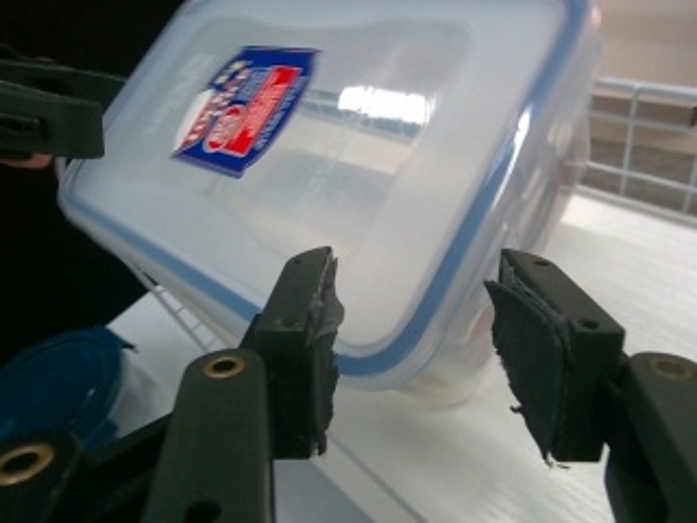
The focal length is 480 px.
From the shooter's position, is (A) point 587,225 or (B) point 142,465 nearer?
(B) point 142,465

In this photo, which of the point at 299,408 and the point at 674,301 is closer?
the point at 299,408

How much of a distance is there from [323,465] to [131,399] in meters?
0.195

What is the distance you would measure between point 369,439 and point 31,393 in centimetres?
29.7

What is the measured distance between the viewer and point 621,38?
1.424m

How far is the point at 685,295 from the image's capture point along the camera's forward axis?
356mm

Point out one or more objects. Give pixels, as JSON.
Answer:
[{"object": "box", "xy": [351, 164]}]

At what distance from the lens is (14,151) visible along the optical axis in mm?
201

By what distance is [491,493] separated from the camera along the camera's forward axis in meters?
0.303

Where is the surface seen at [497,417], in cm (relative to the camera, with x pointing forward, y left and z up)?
(33.5, -10.8, -11.2)

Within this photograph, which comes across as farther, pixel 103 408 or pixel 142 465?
pixel 103 408

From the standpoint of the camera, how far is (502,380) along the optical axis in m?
0.352

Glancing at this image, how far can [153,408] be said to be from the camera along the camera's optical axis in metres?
0.450

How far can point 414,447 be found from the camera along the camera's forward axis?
13.35 inches

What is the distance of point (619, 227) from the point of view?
1.360 ft

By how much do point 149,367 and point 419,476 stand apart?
0.987ft

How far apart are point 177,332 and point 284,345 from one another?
0.477 meters

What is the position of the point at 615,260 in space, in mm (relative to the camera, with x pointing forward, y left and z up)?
(394, -230, 1)
